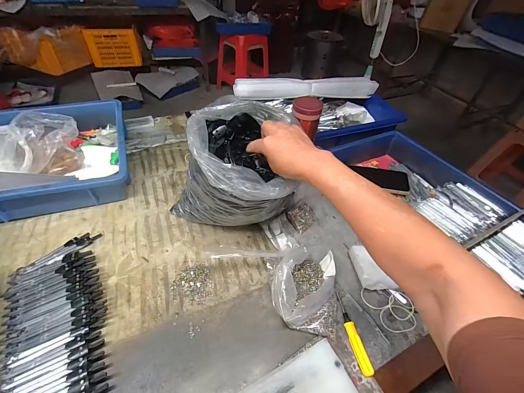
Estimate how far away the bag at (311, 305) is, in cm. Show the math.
Edge pixels: (315, 245), (315, 334)
True size parallel to the image plane: about 14.3 cm
Size in the image = 334 - 245 = 89 px
Focal length: about 260 px
Distance from the camera = focal length * true size / size in the image = 260 * 14.3 / 89 = 41.8 cm
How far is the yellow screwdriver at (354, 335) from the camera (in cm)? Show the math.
Edge pixels: (336, 293), (371, 377)
True size parallel to the image plane: about 13.7 cm
Size in the image = sqrt((371 - 336)^2 + (377 - 293)^2) = 91 px
Distance from the camera = focal length * true size / size in the image = 260 * 13.7 / 91 = 39.1 cm
